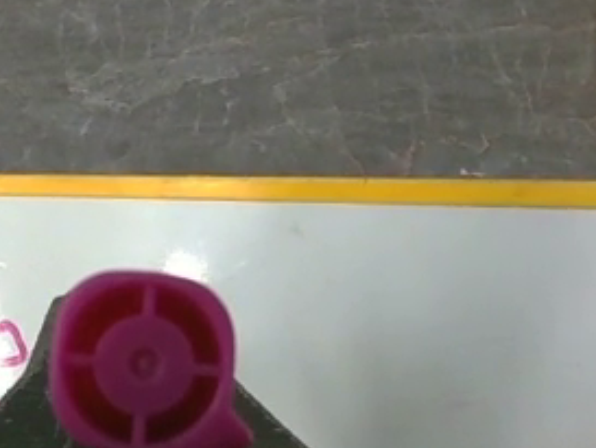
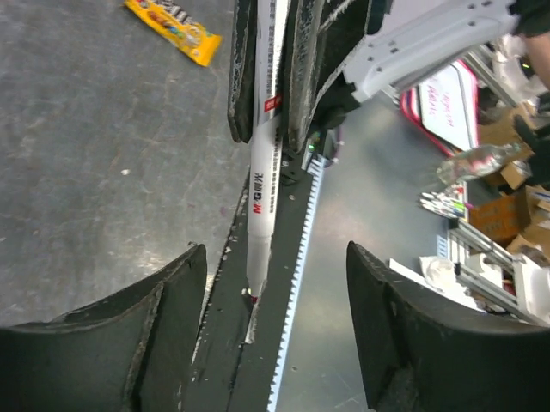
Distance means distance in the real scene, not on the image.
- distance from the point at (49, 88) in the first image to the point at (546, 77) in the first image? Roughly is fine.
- ~10 inches.
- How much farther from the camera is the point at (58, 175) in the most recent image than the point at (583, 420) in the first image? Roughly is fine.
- 7 inches.
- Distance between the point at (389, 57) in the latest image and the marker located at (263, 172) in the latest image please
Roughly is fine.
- ~15 inches.
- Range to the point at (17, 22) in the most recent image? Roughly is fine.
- ~15 inches.
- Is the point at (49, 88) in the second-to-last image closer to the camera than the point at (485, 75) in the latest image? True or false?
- True.
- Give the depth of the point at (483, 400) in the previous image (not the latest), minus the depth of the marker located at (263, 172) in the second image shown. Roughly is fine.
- 4 inches.
